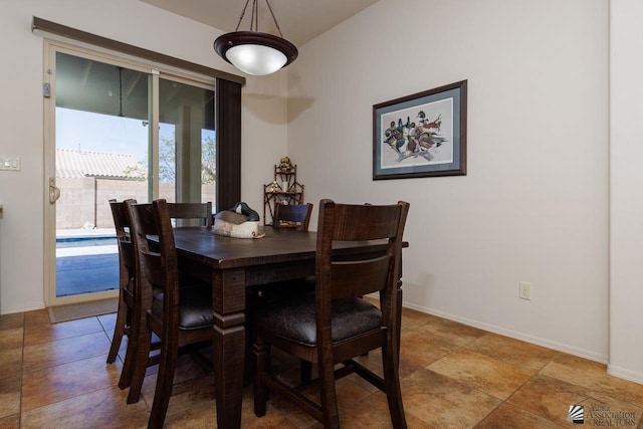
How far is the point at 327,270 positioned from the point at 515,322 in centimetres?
190

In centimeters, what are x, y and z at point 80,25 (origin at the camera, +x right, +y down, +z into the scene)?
(-207, -162, 292)

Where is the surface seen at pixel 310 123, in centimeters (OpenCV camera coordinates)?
(-12, -107, 398)

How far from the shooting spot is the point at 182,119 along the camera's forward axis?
3.64m

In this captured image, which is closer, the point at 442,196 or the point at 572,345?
the point at 572,345

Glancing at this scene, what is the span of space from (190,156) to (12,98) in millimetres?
1458

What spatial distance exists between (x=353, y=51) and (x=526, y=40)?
1.67 meters

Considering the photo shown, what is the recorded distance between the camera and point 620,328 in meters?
1.80

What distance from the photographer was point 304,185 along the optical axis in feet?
13.4

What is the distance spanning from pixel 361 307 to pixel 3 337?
241cm

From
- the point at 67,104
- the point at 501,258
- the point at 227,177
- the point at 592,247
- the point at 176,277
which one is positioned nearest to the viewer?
the point at 176,277

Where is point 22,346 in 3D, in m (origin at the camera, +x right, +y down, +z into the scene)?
(-1.82, 0.80, 2.07)

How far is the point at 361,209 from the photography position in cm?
110

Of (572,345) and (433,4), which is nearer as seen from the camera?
(572,345)

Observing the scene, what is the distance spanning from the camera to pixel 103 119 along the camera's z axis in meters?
3.18

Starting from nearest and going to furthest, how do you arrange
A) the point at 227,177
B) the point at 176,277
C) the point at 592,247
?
the point at 176,277 < the point at 592,247 < the point at 227,177

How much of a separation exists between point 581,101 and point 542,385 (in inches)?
64.4

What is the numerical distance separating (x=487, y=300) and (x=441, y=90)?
1651 millimetres

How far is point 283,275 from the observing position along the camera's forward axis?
4.18 feet

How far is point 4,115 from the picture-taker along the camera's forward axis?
264 centimetres

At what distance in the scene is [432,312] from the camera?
9.29 feet

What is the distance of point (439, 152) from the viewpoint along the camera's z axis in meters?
2.73

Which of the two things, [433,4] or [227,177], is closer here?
[433,4]
